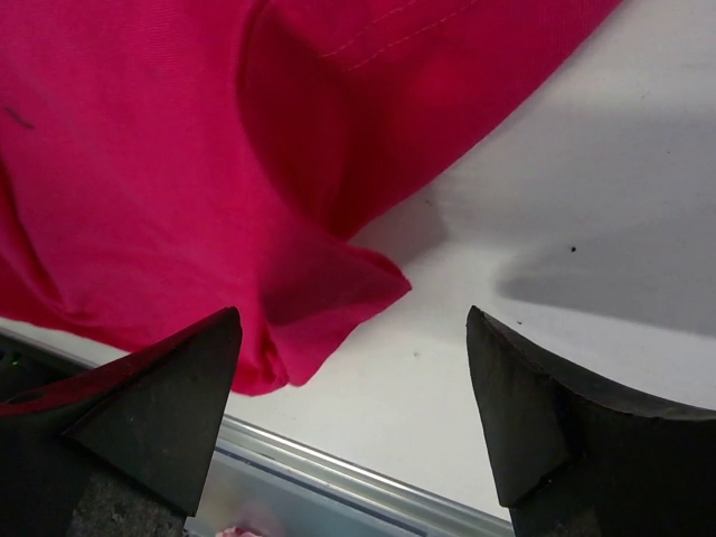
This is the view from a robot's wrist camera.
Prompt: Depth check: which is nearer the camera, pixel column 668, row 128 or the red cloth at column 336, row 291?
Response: pixel column 668, row 128

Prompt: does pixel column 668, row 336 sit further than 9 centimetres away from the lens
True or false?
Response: True

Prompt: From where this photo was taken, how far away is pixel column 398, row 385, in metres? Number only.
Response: 0.220

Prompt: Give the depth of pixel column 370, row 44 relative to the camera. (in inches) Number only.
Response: 3.9

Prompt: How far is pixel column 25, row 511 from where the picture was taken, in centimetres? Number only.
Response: 6.1

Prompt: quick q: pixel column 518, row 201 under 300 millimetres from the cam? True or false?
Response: True

